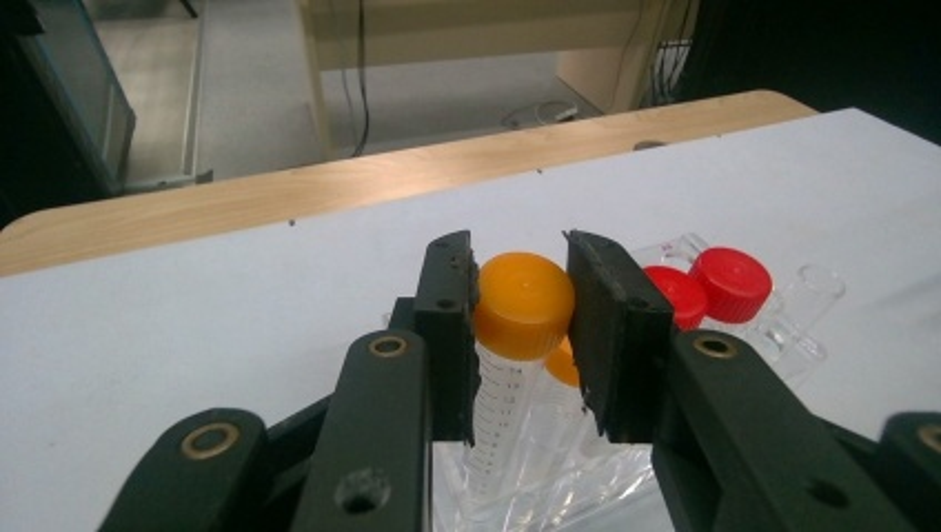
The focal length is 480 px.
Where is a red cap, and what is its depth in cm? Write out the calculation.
Location: (733, 278)
Edge pixels: (700, 255), (757, 311)
Span in the image = sqrt((757 - 700)^2 + (311 - 255)^2) = 80 px
Real span ≈ 2.1 cm
Distance from the camera = focal length * real span / span in the image = 480 * 2.1 / 80 = 12.6 cm
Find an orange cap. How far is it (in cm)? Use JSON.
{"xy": [524, 309], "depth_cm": 9.7}
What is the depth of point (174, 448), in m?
0.06
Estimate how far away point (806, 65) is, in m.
1.07
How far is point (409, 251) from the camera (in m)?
0.32
